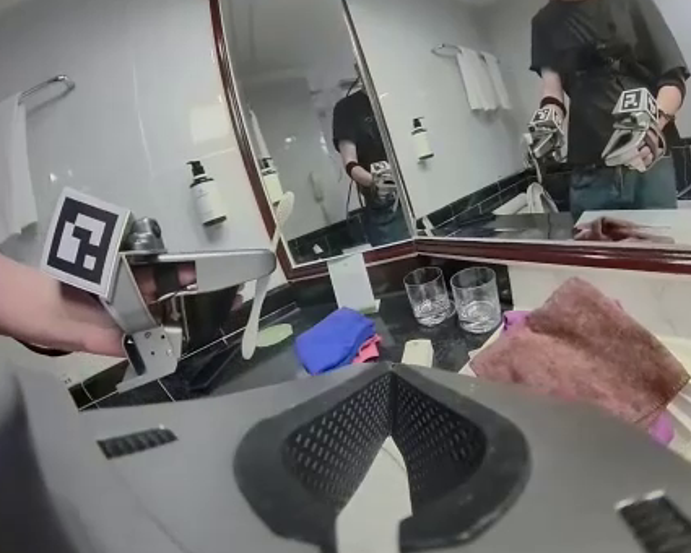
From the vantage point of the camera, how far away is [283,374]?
491mm

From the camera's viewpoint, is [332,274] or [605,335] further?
[332,274]

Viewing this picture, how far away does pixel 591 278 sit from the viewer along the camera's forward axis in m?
0.233

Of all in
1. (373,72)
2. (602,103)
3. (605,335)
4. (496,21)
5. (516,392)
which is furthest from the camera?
(496,21)

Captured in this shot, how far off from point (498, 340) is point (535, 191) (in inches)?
49.07

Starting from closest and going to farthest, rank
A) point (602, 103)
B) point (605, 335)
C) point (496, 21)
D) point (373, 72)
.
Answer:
point (605, 335) → point (602, 103) → point (373, 72) → point (496, 21)

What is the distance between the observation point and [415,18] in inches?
30.03

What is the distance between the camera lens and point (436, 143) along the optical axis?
2.985 feet

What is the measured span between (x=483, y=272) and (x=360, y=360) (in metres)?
0.268

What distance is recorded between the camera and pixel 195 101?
534 mm

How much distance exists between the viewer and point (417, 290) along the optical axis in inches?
17.33

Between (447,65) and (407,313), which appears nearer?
(407,313)

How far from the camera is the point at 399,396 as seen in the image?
9.9 cm

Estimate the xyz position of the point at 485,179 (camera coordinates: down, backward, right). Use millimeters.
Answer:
(-510, -1098, 741)

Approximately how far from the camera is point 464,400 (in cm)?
7.2

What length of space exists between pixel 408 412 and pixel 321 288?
2.049 feet

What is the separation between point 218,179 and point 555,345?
758 millimetres

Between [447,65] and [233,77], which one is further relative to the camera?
[447,65]

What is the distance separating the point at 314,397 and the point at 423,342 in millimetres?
334

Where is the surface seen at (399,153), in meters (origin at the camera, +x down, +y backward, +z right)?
(-0.462, -0.830, 0.192)

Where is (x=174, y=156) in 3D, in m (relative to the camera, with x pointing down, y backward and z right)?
(-0.287, -0.546, -0.456)

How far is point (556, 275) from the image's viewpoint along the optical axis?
0.280 meters

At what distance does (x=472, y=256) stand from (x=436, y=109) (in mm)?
869
